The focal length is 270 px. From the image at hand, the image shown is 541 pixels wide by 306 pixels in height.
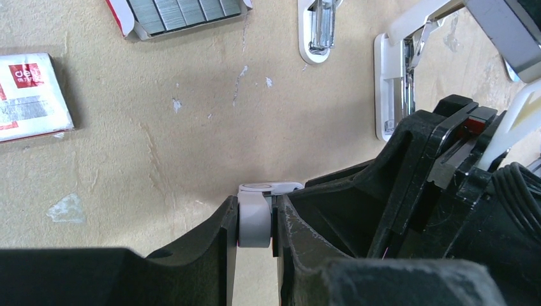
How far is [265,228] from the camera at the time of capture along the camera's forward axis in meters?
0.139

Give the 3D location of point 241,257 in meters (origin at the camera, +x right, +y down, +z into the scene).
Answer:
(-0.026, 0.080, 0.215)

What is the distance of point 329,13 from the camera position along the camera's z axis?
0.680ft

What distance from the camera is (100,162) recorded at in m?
0.157

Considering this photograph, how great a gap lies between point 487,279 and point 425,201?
0.292ft

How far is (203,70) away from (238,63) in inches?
1.06

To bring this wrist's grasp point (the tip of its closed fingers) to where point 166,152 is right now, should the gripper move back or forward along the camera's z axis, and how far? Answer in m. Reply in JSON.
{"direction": "forward", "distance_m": 0.027}

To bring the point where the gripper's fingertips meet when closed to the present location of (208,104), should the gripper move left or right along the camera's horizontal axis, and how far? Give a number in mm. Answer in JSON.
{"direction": "left", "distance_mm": 37}

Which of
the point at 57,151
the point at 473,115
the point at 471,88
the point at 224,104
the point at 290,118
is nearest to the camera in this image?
the point at 473,115

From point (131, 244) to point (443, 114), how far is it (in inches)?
7.60

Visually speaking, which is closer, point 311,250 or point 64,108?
point 311,250

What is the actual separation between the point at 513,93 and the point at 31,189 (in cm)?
63.1

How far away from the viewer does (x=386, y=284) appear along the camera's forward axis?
31 millimetres

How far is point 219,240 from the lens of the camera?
0.090 meters

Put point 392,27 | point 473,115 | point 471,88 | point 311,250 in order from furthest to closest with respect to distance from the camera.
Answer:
point 471,88
point 392,27
point 473,115
point 311,250

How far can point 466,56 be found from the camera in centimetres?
36.2

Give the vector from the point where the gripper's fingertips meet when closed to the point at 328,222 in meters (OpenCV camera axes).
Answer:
(0.039, 0.014, 0.012)

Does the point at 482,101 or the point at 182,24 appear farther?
the point at 482,101

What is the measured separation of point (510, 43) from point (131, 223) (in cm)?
20.3

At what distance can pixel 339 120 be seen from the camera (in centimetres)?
25.2

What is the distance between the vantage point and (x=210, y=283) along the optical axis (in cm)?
7.6

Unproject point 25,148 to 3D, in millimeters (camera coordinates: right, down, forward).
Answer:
(-127, -4, 138)

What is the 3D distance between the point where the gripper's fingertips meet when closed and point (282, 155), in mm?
81

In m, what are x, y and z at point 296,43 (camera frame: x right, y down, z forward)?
(0.017, -0.089, 0.217)

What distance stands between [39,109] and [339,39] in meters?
0.217

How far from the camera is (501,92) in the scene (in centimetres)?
43.3
